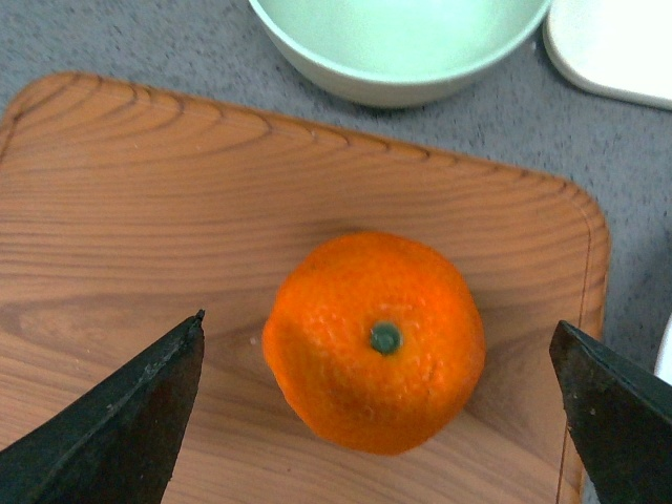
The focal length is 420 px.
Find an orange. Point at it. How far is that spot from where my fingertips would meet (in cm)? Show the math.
Where the fingertips would meet: pixel (377, 334), depth: about 10.2 cm
Orange: pixel (374, 341), depth: about 11.3 cm
Ahead = object depth - fingertip depth = 11.3 - 10.2 = 1.1 cm
Right of the fingertips: about 0.0 cm
Down from the fingertips: about 0.4 cm
Distance = sqrt(ahead^2 + right^2 + down^2) = sqrt(1.1^2 + 0.0^2 + 0.4^2) = 1.2 cm
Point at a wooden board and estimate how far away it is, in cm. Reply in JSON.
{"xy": [154, 205], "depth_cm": 19.4}
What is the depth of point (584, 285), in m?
0.19
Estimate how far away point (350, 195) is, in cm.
19.6
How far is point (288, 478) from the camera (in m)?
0.17
